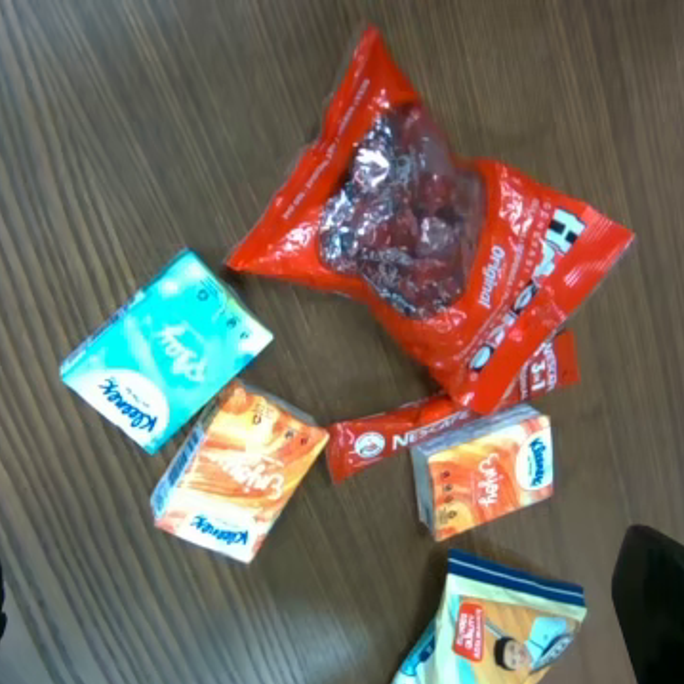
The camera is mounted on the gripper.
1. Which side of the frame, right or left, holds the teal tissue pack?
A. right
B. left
B.
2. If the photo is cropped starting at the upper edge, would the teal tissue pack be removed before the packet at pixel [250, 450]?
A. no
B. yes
B.
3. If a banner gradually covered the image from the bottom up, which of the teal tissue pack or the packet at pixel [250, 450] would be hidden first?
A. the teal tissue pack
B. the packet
B.
